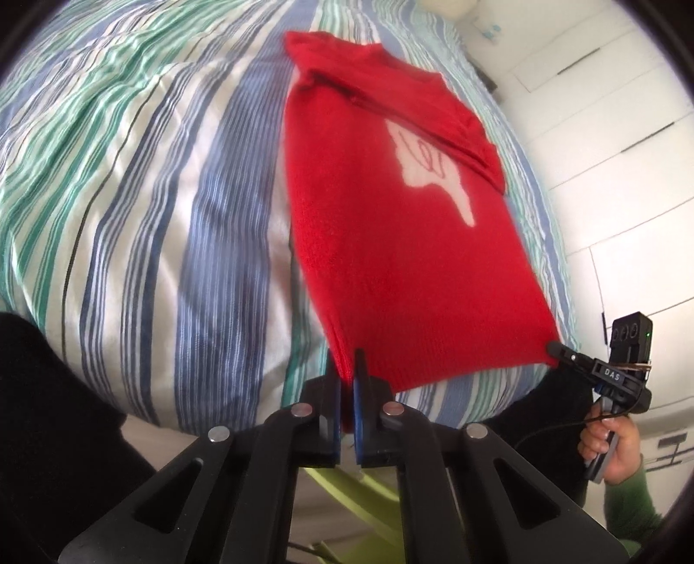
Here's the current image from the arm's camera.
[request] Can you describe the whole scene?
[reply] A red garment with a pale patch is spread out on a surface covered in blue, green and white striped fabric, with its upper part folded over. The dark jaws of a gripper reach in from the bottom, and a hand with a green sleeve holds another device at the garment's corner on the right. White panels with dark slots are visible beyond the fabric, and something bright green is below it.
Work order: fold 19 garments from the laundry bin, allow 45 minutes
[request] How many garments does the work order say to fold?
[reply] The work order says to fold 19 garments.
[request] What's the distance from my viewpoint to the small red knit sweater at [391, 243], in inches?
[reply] About 7.8 inches
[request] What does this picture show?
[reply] A red garment with a pale patch on its front lies on striped fabric, with one gripper in the foreground and another held in a person's hand at the right.
